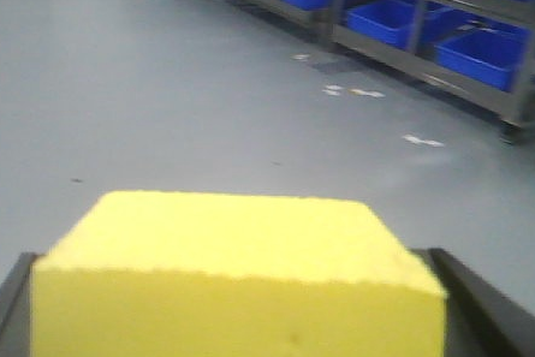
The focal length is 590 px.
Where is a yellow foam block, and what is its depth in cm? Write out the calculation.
Pixel: (233, 340)
Endpoints: (31, 313), (445, 313)
Size in the image = 445 − 31 = 414 px
Actual size ≈ 5.2 cm
Distance from the camera = focal length × actual size / size in the image = 590 × 5.2 / 414 = 7.4 cm
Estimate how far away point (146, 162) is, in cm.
220.0
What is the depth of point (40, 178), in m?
2.037
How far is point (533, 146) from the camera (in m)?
2.578
